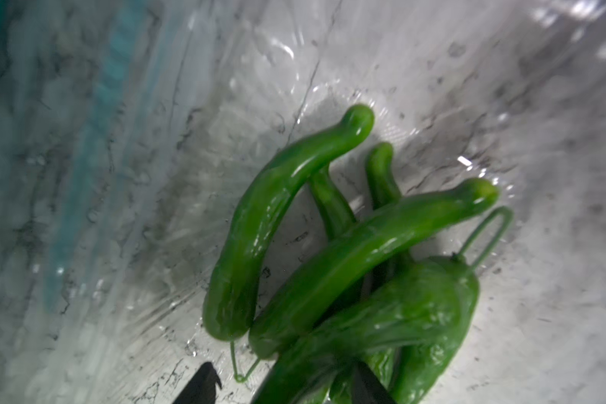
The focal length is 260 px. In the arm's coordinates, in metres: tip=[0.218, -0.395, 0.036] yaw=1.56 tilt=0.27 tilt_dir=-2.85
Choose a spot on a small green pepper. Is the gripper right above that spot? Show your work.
Small green pepper: at (230, 303)
Spot straight below the gripper: (276, 373)
Gap right in the image ≈ -0.017 m
Gap up in the image ≈ 0.023 m
Image right, in the arm's axes = (cos(yaw), sin(yaw)) = (cos(1.56), sin(1.56)) = (0.011, 1.000)
Image up, in the arm's axes = (-sin(yaw), cos(yaw)) = (-1.000, 0.011)
Move = gap right * image right + gap up * image up = -0.017 * (0.011, 1.000) + 0.023 * (-1.000, 0.011) = (-0.023, -0.017) m
Goal = tip + move = (0.218, -0.395) + (-0.023, -0.017) = (0.195, -0.412) m
Length of the move = sqrt((-0.023)^2 + (-0.017)^2) = 0.029 m
Lined up (within 0.02 m)? 0.029 >= 0.02, so no
